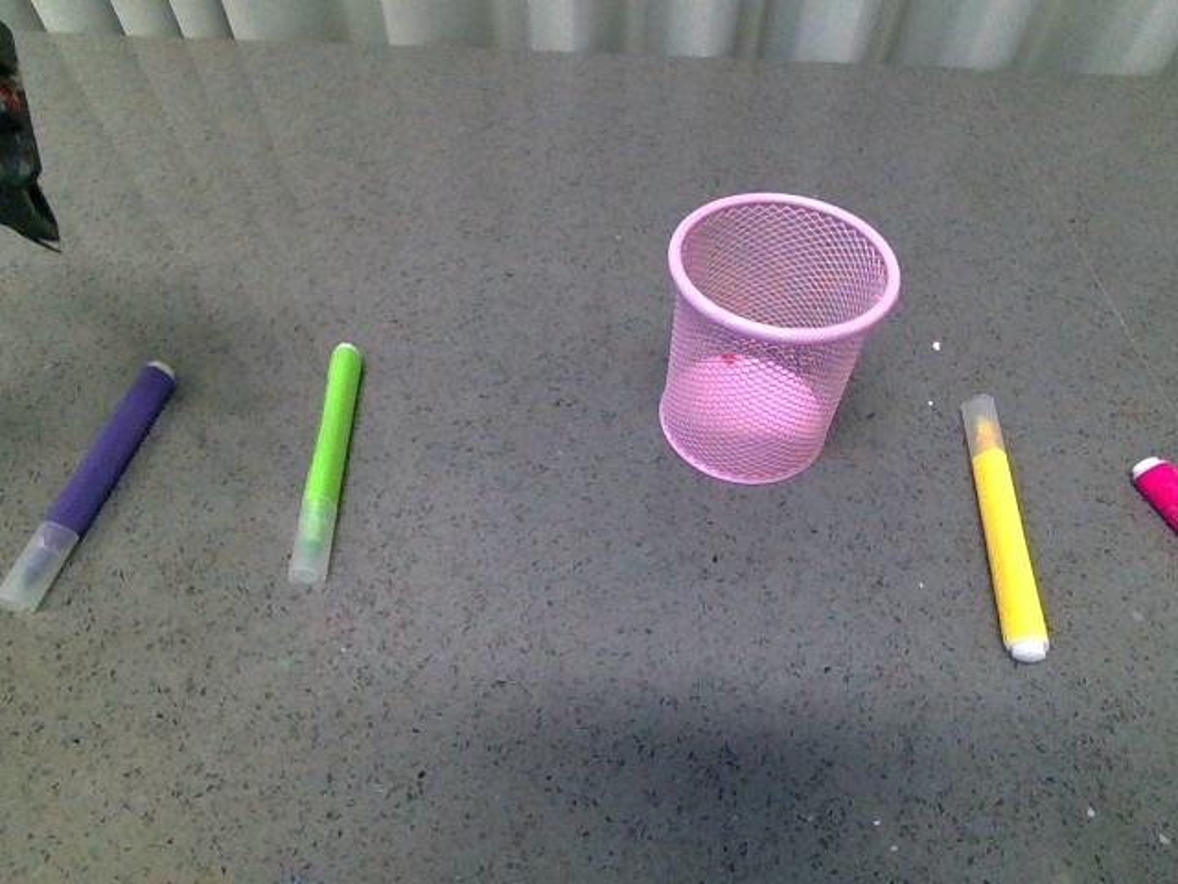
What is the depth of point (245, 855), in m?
0.24
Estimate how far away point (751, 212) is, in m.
0.32
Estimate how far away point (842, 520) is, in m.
0.33
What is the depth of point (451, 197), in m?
0.48
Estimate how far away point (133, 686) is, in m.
0.28
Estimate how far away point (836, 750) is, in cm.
26.6
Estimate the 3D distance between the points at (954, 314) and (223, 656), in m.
0.41
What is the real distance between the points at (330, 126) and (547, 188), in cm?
18.1
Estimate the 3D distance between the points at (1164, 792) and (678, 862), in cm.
17.7
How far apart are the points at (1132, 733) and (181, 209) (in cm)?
57.4
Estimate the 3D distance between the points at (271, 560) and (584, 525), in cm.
13.7
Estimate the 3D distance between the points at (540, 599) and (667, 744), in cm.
7.6
